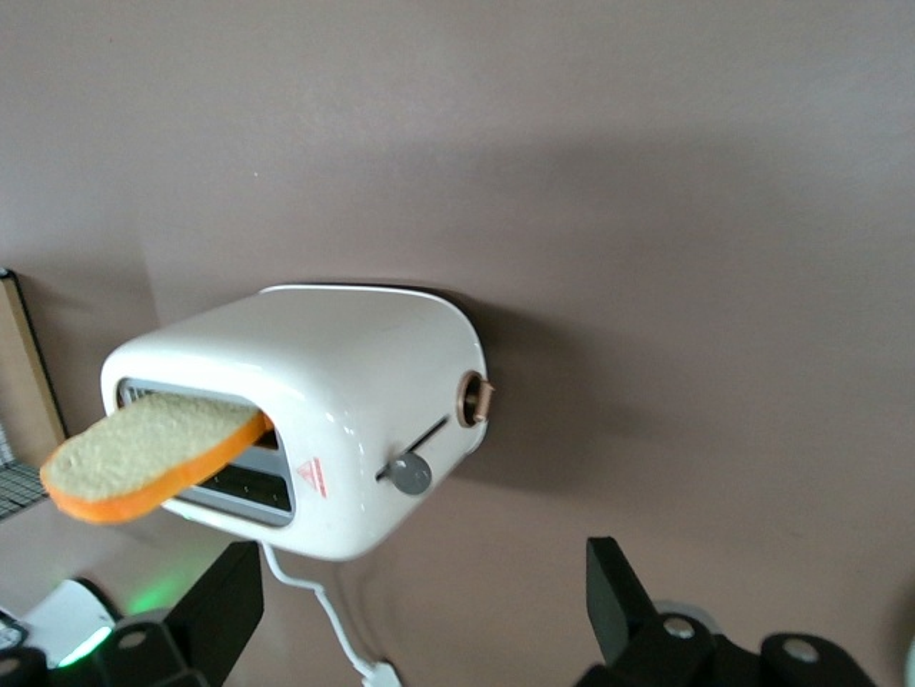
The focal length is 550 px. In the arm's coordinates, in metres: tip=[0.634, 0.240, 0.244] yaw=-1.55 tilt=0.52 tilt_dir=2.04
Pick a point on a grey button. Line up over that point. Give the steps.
Grey button: pixel (411, 471)
Where the gripper would land: (621, 311)
Error right in the image ~ -0.073 m
Error up in the image ~ -0.057 m
Image right, in the arm's axes = (cos(yaw), sin(yaw)) = (cos(-1.55), sin(-1.55)) = (0.021, -1.000)
Image up, in the arm's axes = (-sin(yaw), cos(yaw)) = (1.000, 0.021)
Move = error right * image right + error up * image up = -0.073 * (0.021, -1.000) + (-0.057) * (1.000, 0.021) = (-0.059, 0.072) m
Goal = tip + move = (0.634, 0.240) + (-0.059, 0.072) = (0.575, 0.312) m
Distance to move = sqrt((-0.059)**2 + 0.072**2) = 0.093 m
Lined up already (within 0.02 m)? 0.093 >= 0.02, so no
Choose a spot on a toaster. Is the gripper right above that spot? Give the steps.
Toaster: pixel (358, 387)
Where the gripper would land: (621, 311)
Error right in the image ~ -0.106 m
Error up in the image ~ -0.017 m
Image right, in the arm's axes = (cos(yaw), sin(yaw)) = (cos(-1.55), sin(-1.55)) = (0.021, -1.000)
Image up, in the arm's axes = (-sin(yaw), cos(yaw)) = (1.000, 0.021)
Move = error right * image right + error up * image up = -0.106 * (0.021, -1.000) + (-0.017) * (1.000, 0.021) = (-0.019, 0.106) m
Goal = tip + move = (0.634, 0.240) + (-0.019, 0.106) = (0.615, 0.346) m
Distance to move = sqrt((-0.019)**2 + 0.106**2) = 0.108 m
Lined up (within 0.02 m)? 0.108 >= 0.02, so no
